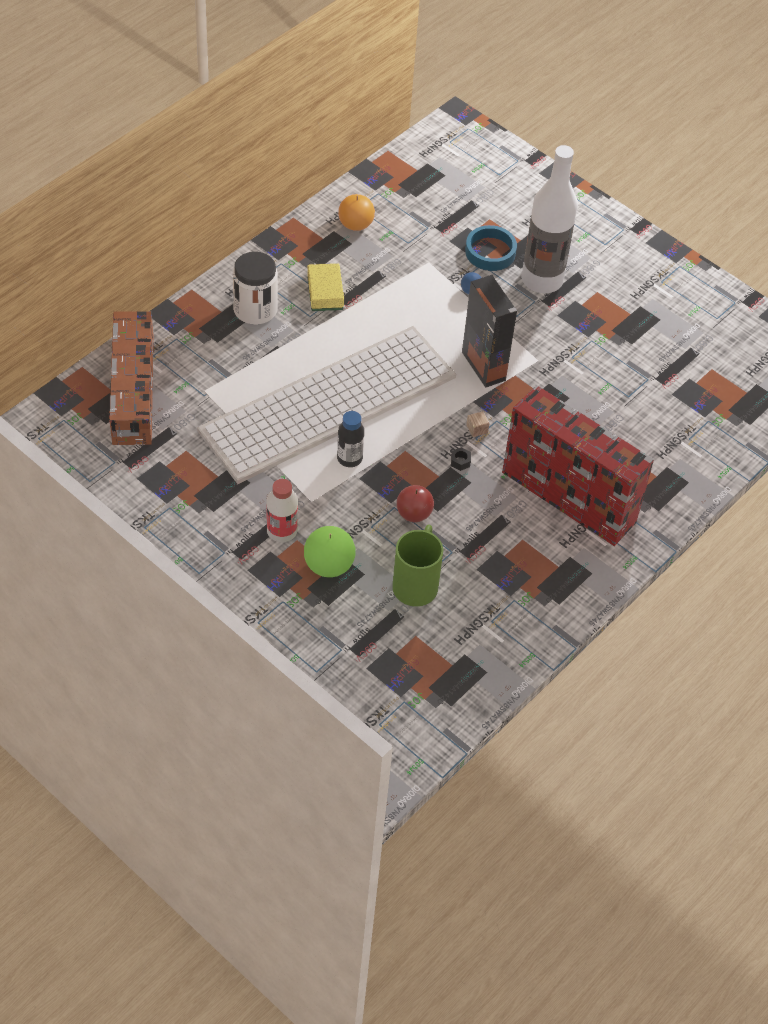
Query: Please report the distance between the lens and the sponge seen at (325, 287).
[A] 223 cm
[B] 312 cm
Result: B
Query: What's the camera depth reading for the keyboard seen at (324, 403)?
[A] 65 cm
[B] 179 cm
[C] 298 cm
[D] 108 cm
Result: C
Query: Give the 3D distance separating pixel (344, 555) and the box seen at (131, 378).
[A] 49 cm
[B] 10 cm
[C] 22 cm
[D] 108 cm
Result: A
